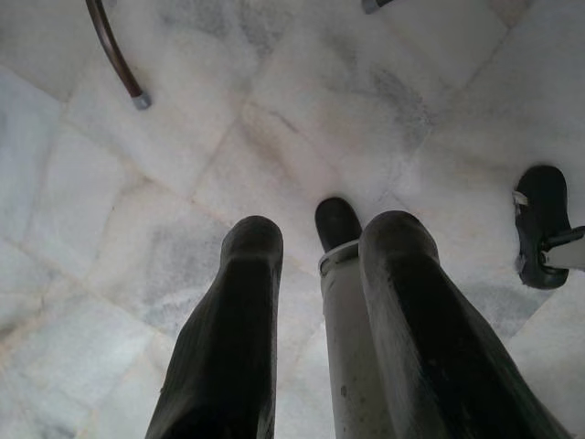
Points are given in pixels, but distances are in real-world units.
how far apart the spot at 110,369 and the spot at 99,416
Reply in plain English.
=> roughly 4 inches
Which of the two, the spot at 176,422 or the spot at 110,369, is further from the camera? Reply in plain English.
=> That's the spot at 110,369.
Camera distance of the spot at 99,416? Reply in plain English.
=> Roughly 28 inches from the viewpoint.
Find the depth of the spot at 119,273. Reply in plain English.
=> It's about 26 inches away.
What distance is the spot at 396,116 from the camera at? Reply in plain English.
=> It's about 23 inches away.
